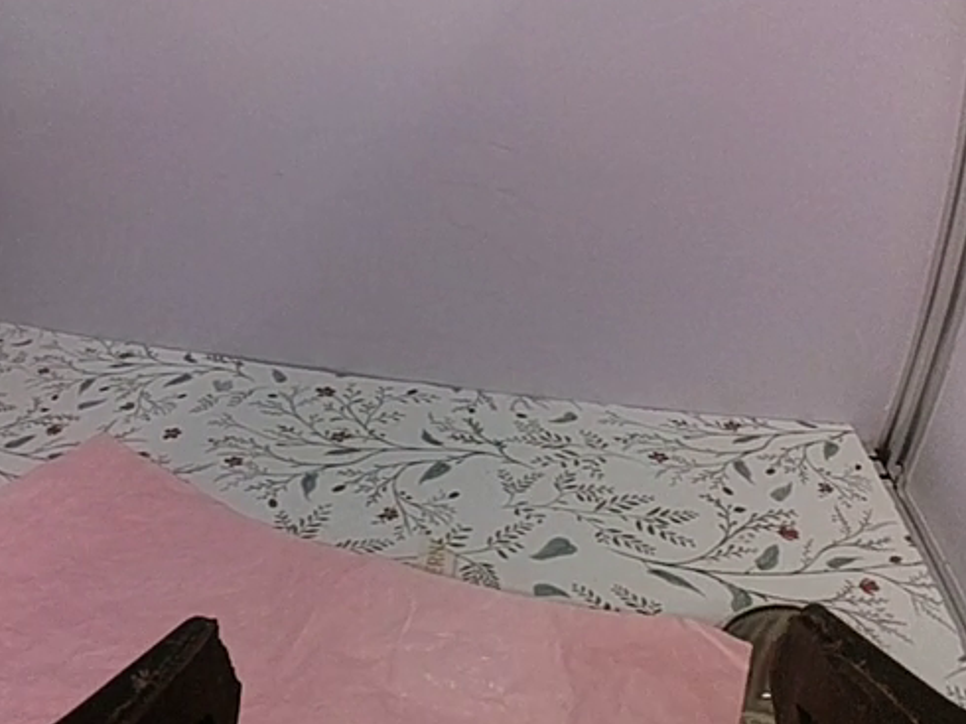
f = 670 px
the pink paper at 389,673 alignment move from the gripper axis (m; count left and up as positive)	0.05, -0.20
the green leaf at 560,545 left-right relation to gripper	right
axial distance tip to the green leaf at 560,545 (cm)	26
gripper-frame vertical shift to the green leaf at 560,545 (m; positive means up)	-0.23
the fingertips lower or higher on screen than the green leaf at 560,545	lower
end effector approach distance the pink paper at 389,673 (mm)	135
